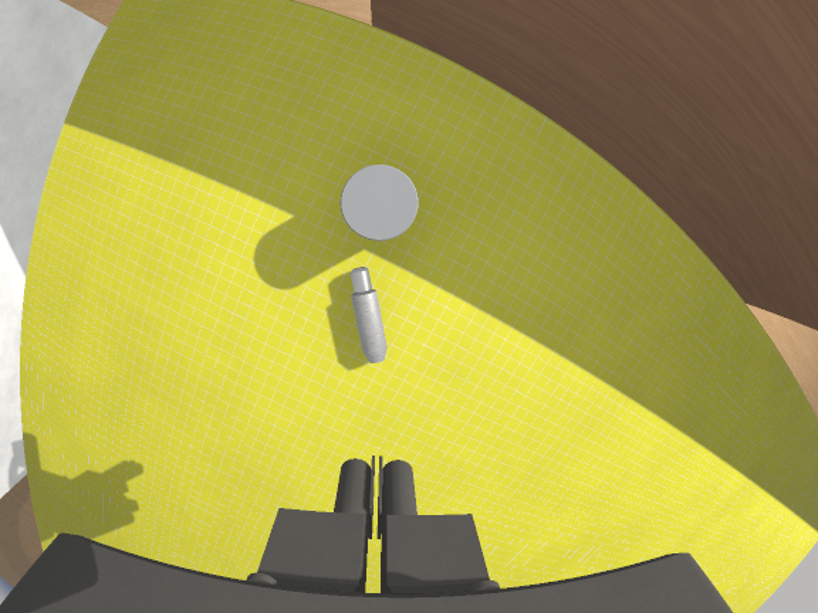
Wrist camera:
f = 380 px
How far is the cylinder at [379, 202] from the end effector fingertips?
11.8 cm
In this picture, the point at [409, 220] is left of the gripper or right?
right
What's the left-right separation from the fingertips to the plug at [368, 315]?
left 0.7 cm
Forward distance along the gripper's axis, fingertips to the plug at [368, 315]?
11.7 cm
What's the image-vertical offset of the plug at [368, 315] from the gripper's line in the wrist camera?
up 1.6 cm
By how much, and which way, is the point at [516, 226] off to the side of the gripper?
right 7.8 cm
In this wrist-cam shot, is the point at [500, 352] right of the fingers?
yes
